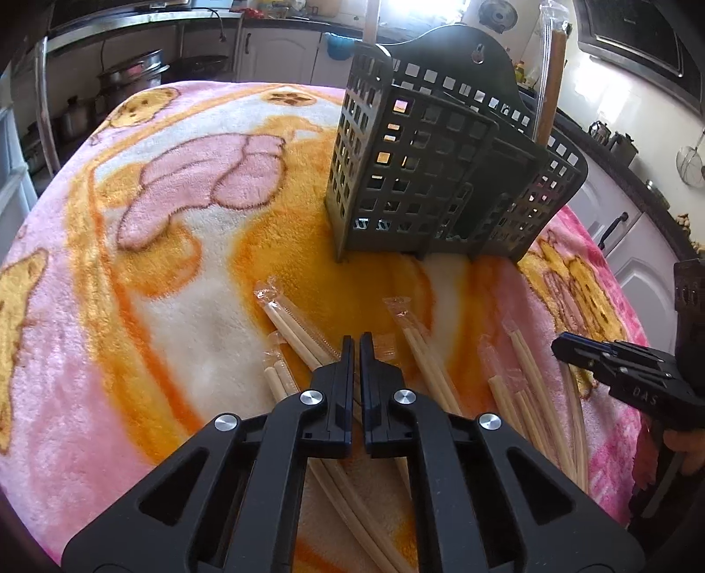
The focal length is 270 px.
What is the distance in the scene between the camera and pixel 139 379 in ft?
0.302

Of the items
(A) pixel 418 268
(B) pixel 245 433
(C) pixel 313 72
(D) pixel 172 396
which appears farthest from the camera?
(C) pixel 313 72

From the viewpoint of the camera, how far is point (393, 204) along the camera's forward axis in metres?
0.147

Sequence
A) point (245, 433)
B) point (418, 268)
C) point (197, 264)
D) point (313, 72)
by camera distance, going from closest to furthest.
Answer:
point (245, 433)
point (197, 264)
point (418, 268)
point (313, 72)

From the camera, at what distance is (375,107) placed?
0.100m

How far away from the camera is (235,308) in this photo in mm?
128

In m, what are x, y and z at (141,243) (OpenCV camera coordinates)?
(-0.134, -0.024, 0.134)

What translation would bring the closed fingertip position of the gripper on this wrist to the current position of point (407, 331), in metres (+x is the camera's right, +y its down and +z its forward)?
(0.030, -0.008, 0.012)

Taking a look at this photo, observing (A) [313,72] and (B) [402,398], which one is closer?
(B) [402,398]

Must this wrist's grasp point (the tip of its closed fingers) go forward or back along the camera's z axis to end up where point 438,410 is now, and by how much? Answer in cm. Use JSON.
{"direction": "back", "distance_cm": 6.2}

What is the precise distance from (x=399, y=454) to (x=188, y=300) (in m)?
0.121

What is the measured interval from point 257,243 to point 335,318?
6.6cm

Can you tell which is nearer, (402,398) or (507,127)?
(402,398)

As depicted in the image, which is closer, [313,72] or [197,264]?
[197,264]

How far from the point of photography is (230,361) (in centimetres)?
11.2

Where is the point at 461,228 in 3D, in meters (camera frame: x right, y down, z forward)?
(0.076, -0.037, 0.177)

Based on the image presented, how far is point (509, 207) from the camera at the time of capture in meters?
0.158

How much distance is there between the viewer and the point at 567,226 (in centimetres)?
33.0

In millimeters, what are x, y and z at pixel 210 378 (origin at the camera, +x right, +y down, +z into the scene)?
(-63, 44, 104)

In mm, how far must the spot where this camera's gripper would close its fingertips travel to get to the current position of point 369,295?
37

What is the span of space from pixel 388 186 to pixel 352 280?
5.7 centimetres

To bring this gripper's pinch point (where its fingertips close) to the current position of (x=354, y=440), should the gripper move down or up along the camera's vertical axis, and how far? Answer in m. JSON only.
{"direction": "down", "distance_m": 0.035}

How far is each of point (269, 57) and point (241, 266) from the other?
1473mm

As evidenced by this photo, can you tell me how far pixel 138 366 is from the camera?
95mm

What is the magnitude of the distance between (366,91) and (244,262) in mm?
113

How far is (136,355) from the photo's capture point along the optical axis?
0.098 m

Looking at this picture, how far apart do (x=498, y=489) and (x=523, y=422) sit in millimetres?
114
